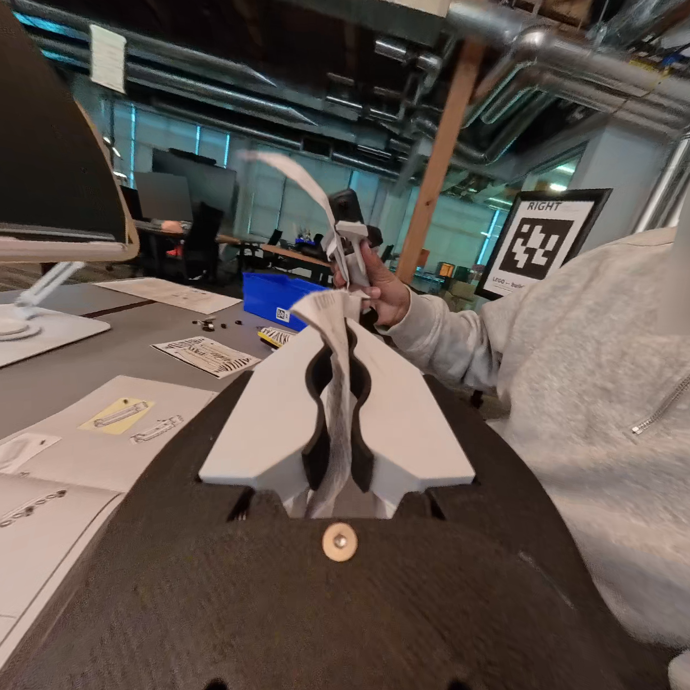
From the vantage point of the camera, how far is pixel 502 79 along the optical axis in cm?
224.1

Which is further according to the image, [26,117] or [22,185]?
[26,117]

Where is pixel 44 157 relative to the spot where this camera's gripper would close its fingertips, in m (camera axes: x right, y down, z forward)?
(-0.375, -0.220, 0.208)

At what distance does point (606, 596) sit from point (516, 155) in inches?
200.86

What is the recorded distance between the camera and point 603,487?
0.282 meters

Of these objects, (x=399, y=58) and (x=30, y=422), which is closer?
(x=30, y=422)

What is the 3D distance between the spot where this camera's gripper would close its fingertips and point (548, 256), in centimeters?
82.9

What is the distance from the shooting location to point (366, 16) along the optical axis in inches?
86.01

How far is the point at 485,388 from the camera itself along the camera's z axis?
546 mm

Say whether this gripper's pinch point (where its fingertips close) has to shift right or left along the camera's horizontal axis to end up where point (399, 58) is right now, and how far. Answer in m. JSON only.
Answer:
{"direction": "right", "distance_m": 0.473}

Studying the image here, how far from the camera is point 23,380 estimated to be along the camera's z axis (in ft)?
1.048

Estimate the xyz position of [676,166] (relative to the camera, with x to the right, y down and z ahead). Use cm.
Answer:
(263.2, -141.7, 229.9)

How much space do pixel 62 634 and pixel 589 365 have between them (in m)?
0.424

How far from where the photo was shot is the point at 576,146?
109.70 inches

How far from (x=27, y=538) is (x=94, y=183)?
1.544ft

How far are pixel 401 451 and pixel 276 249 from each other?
1.996 meters

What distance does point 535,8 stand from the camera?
6.916ft

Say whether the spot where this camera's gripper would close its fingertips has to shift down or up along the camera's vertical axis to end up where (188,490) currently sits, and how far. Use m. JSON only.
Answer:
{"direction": "down", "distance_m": 0.045}

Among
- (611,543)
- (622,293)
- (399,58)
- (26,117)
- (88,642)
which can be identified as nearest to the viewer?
(88,642)

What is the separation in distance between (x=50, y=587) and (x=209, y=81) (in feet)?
21.125

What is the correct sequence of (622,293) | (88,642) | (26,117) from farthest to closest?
1. (26,117)
2. (622,293)
3. (88,642)

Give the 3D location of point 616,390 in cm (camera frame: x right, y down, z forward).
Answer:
(27.9, 4.7, 29.7)

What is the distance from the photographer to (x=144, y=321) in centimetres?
56.4

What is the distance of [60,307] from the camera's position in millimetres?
525

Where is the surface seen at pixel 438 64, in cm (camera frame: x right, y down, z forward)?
(80.3, -240.3, 248.3)

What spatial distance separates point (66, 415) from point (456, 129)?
134.90 inches

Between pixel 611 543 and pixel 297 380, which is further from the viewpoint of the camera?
pixel 611 543
